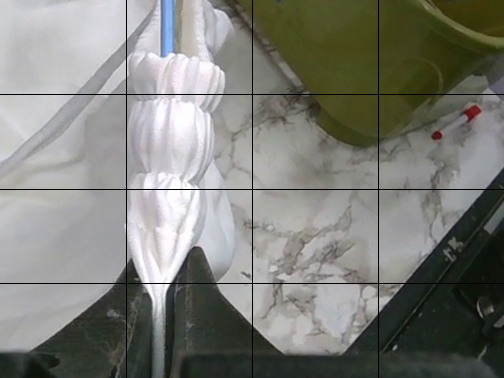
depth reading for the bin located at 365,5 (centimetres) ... 46.5
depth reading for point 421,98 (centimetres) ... 51.3
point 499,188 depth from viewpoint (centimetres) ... 65.4
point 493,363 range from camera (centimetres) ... 49.0
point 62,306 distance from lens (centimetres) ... 29.4
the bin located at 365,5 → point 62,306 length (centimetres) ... 34.1
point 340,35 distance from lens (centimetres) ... 49.8
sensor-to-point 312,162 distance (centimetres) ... 53.4
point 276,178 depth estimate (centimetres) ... 50.0
